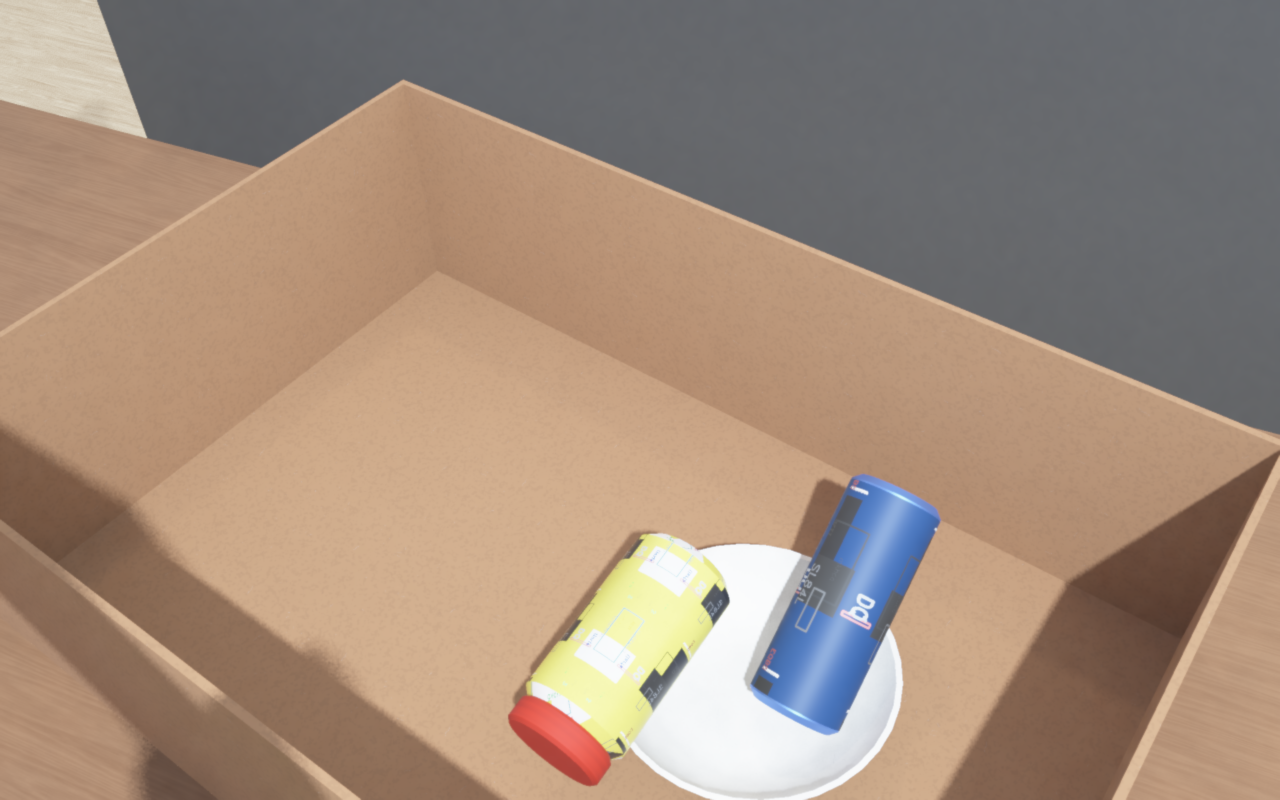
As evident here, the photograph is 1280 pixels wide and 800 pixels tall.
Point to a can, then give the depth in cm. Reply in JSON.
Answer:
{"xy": [845, 604], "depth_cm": 63.1}

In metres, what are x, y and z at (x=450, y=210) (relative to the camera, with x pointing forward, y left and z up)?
(0.898, 0.141, 0.141)

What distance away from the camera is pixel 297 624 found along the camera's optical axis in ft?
2.39

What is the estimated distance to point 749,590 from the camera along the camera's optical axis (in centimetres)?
71.7

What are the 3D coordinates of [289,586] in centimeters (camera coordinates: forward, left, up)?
(74.8, 21.7, -11.5)

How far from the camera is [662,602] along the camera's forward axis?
0.61 m

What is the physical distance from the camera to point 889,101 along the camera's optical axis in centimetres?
106.7

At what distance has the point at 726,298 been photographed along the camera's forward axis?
30.32 inches

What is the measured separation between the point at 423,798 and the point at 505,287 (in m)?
0.40

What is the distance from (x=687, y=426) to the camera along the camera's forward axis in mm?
835

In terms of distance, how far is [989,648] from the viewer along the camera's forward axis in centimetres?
70.6

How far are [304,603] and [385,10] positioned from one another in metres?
0.72

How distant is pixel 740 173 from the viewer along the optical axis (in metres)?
1.19

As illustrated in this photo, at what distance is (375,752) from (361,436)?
0.796 ft

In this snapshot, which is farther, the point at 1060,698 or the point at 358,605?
the point at 358,605

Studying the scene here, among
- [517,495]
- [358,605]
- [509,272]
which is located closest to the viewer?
[358,605]

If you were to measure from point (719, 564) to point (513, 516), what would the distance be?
0.15m
